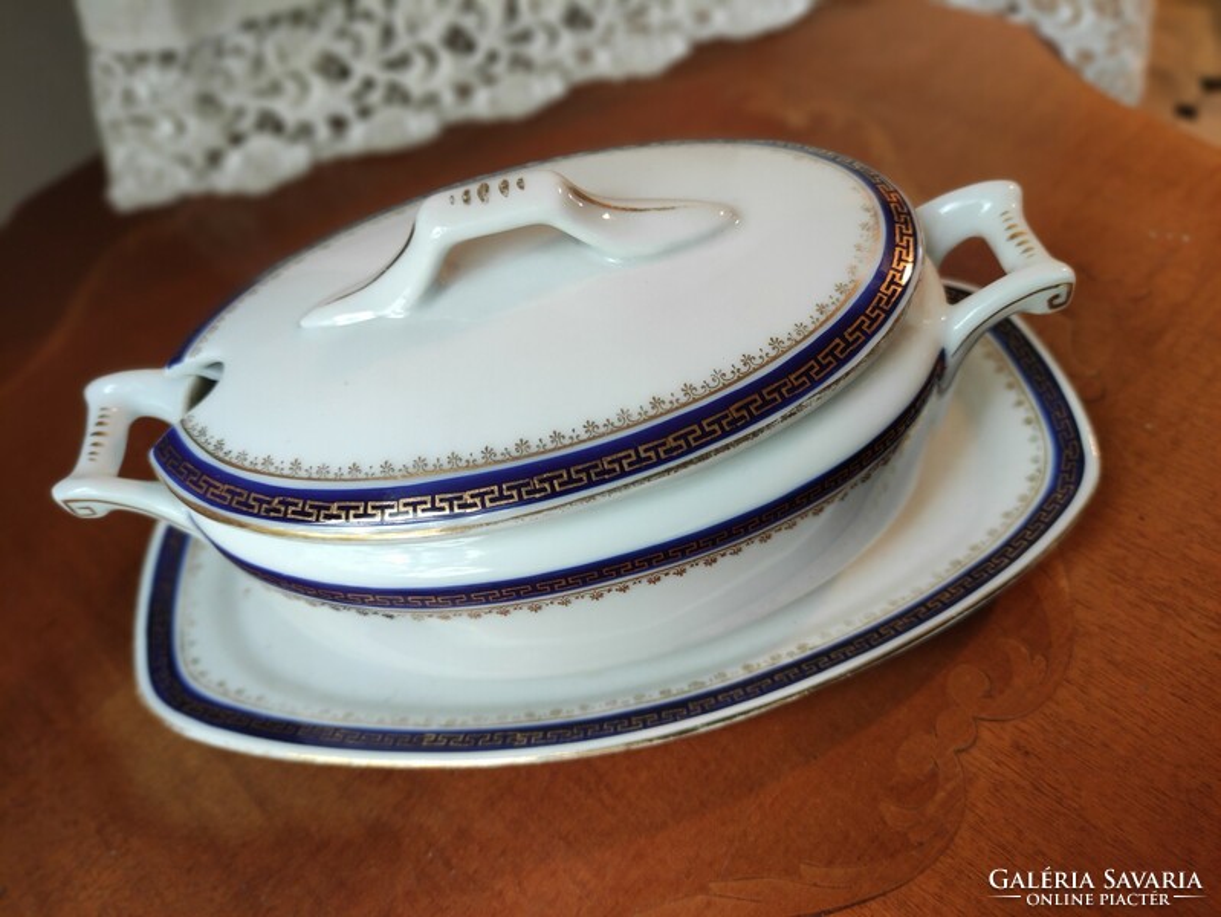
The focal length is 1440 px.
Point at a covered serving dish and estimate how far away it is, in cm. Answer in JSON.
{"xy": [575, 379], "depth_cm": 39.5}
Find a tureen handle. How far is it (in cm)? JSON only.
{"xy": [515, 214], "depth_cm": 40.4}
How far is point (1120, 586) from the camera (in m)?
0.452
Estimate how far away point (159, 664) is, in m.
0.478
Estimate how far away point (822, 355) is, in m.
0.399
